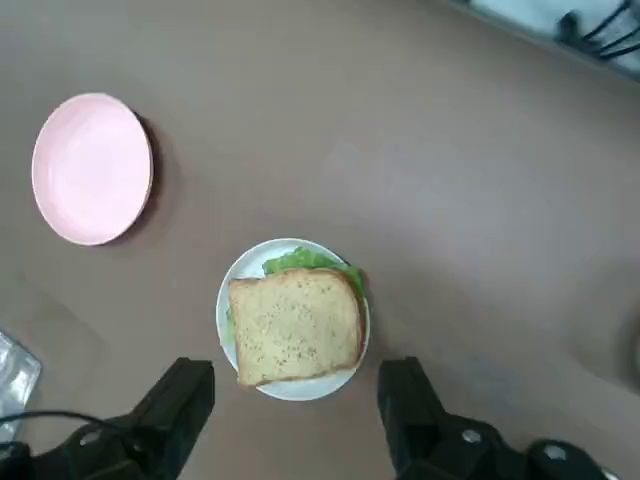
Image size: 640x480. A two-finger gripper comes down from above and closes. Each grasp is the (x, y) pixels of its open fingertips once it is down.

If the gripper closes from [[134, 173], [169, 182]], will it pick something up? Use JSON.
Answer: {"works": true}

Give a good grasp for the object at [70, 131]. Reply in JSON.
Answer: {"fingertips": [[127, 167], [174, 185]]}

